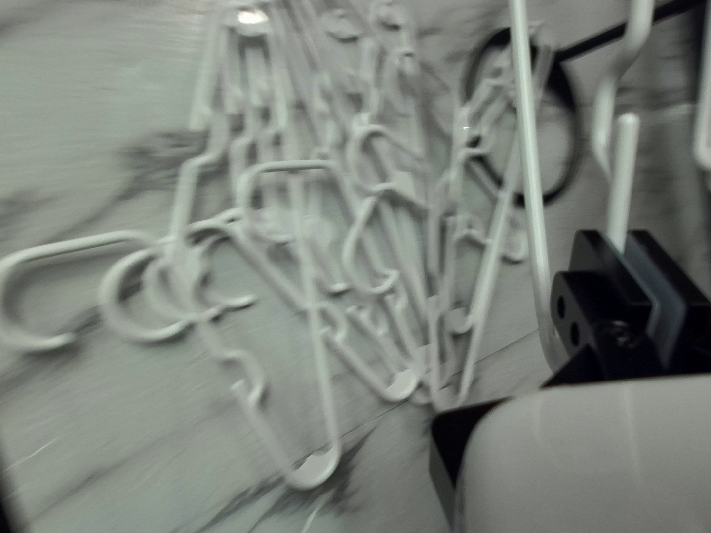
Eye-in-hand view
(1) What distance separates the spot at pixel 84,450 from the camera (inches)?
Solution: 12.0 in
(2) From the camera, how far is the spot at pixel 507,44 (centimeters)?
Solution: 42.6 cm
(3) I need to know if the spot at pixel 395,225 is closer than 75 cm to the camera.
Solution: yes
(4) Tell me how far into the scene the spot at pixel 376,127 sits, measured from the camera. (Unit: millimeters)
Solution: 372 mm
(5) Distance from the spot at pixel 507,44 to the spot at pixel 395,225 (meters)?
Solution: 0.187 m
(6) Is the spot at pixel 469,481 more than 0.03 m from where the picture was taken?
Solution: yes
